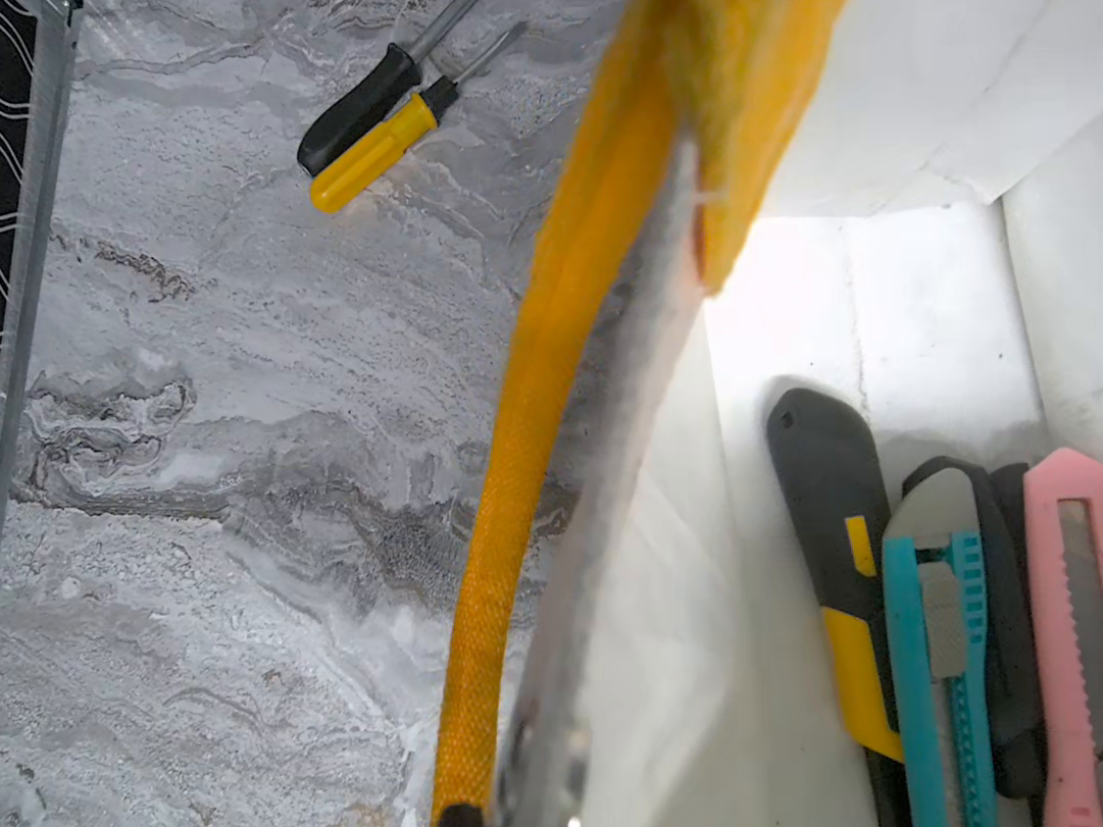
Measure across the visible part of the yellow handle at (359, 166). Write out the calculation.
Physical size ≈ 7.5 cm
Opposite edges: (314, 204), (430, 108)
Size in the image = √((430 − 314)² + (204 − 108)²) = 151 px
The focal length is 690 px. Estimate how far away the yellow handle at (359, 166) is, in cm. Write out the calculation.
Distance = focal length × physical size ÷ size in the image = 690 × 7.5 ÷ 151 = 34.3 cm
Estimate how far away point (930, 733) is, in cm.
22.5
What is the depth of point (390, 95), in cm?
35.7
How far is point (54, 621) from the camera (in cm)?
35.5
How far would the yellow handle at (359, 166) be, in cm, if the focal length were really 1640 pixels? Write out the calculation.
Distance = focal length × physical size ÷ size in the image = 1640 × 7.5 ÷ 151 = 81.5 cm
